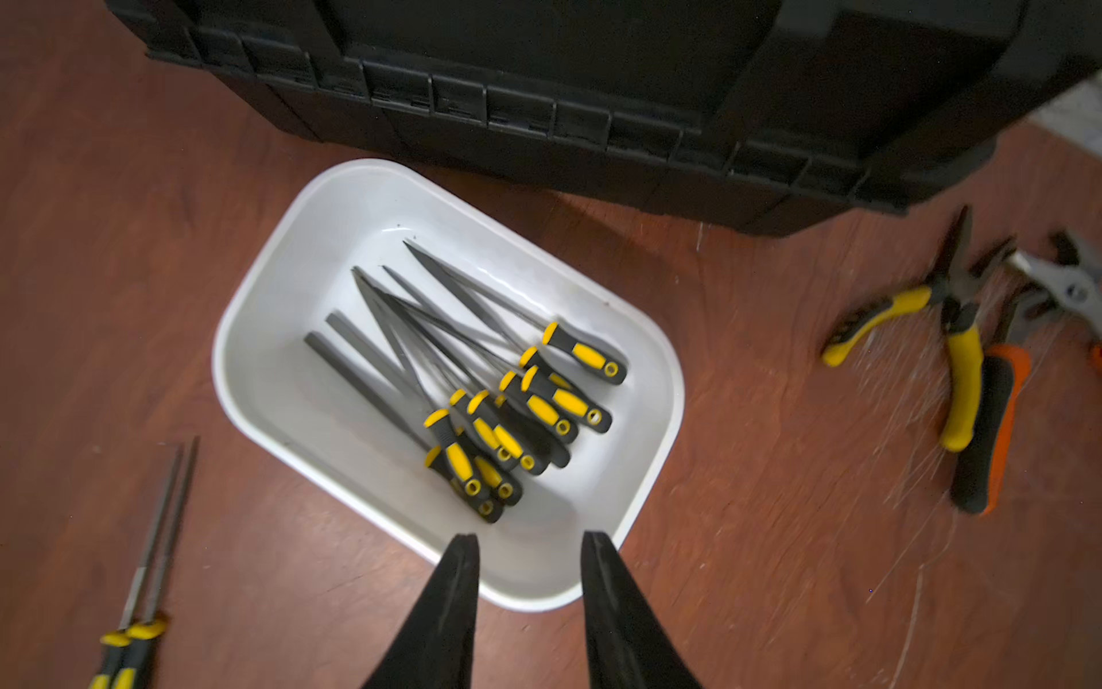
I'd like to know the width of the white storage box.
approx. 16.7 centimetres
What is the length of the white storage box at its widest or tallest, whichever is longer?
approx. 25.2 centimetres
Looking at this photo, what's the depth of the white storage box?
approx. 25.2 centimetres
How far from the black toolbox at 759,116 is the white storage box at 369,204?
approx. 22.1 centimetres
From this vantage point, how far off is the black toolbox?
approx. 14.4 centimetres
